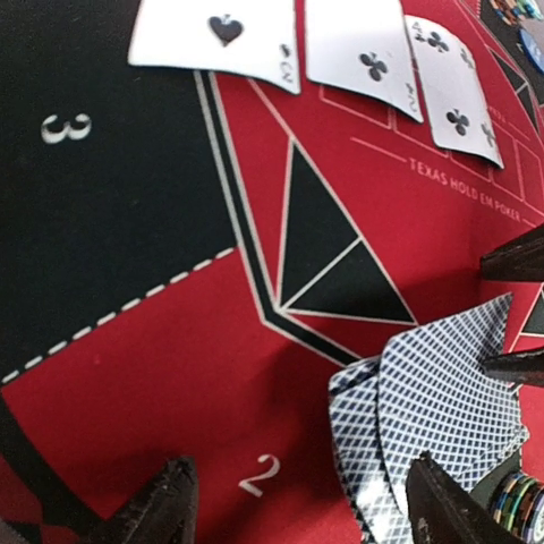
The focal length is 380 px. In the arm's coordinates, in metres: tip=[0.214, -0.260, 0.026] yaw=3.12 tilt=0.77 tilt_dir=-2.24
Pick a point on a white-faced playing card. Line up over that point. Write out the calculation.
White-faced playing card: at (238, 36)
Going straight down, the gripper lands at: (274, 462)
Gap right in the image ≈ -0.021 m
Gap up in the image ≈ 0.137 m
Image right, in the arm's axes = (cos(yaw), sin(yaw)) = (cos(3.12), sin(3.12)) = (-1.000, 0.022)
Image up, in the arm's axes = (-sin(yaw), cos(yaw)) = (-0.022, -1.000)
Move = gap right × image right + gap up × image up = -0.021 × (-1.000, 0.022) + 0.137 × (-0.022, -1.000) = (0.018, -0.137) m
Target = tip + move = (0.214, -0.260) + (0.018, -0.137) = (0.232, -0.397) m
Distance to move = √(0.018² + (-0.137)²) = 0.138 m
Already lined up (within 0.02 m)? 0.138 ≥ 0.02, so no
